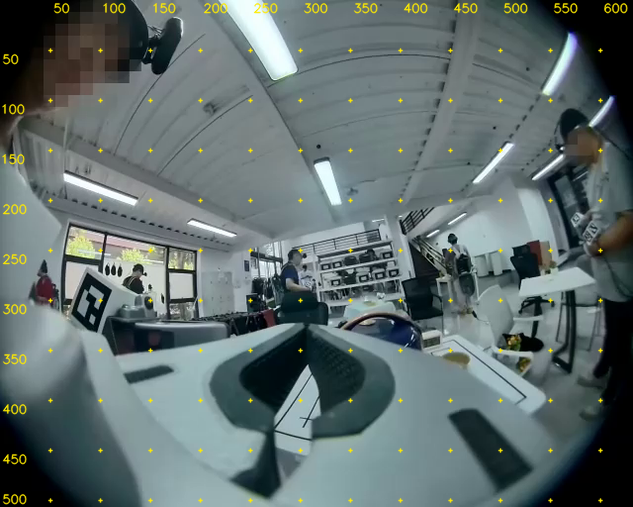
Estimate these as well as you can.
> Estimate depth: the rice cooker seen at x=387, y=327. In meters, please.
approx. 0.38 m
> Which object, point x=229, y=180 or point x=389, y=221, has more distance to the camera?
point x=389, y=221
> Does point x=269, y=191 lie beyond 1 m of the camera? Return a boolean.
true
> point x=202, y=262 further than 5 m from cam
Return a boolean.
false
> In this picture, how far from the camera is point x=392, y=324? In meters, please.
approx. 0.39 m
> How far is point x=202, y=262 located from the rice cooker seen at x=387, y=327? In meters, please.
approx. 4.65 m
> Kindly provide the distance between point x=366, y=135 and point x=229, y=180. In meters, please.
approx. 2.01 m
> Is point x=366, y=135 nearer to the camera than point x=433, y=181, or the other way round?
point x=366, y=135
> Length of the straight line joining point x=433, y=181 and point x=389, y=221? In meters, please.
approx. 1.39 m
